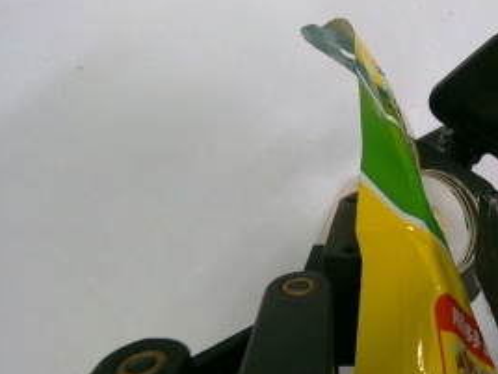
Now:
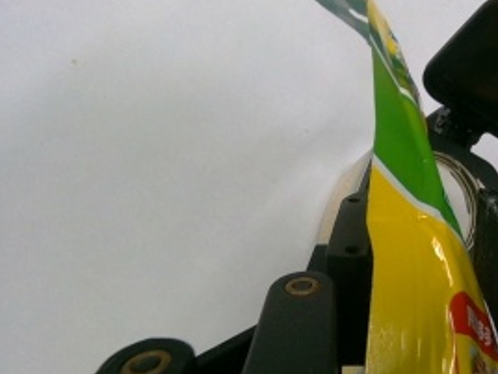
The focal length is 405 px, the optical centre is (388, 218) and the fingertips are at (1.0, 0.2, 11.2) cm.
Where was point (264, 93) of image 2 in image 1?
[268, 104]
